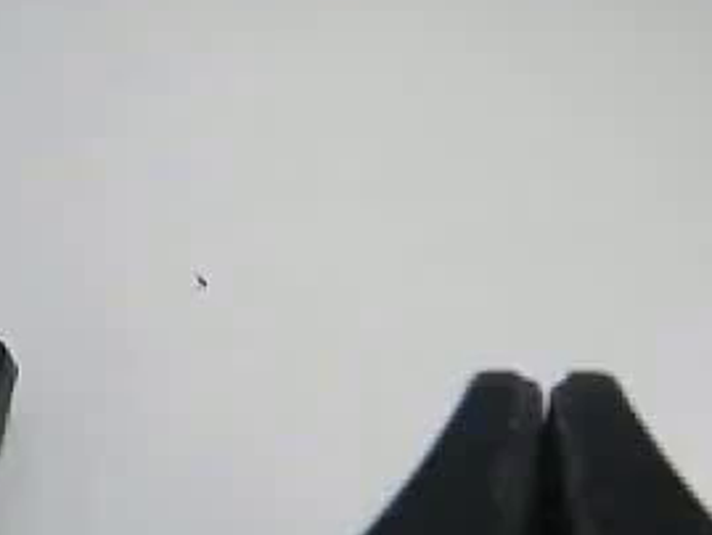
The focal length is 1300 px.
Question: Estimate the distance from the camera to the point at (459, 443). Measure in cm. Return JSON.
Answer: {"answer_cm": 10.0}

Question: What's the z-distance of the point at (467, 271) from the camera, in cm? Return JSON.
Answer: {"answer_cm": 42.2}

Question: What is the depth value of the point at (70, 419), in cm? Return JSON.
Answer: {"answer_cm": 38.7}

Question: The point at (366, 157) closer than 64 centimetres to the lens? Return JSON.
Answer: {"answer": true}

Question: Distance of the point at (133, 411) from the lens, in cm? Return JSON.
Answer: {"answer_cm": 38.7}

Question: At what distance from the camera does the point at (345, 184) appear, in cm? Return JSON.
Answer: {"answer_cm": 46.6}

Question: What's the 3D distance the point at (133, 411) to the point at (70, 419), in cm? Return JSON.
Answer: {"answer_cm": 1.7}

